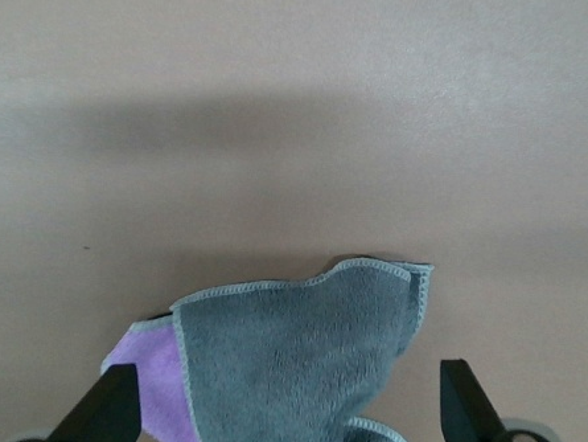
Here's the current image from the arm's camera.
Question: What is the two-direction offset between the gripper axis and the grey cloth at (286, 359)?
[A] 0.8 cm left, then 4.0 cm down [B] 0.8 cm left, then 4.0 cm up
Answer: A

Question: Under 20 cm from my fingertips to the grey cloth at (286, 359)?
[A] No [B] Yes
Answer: B

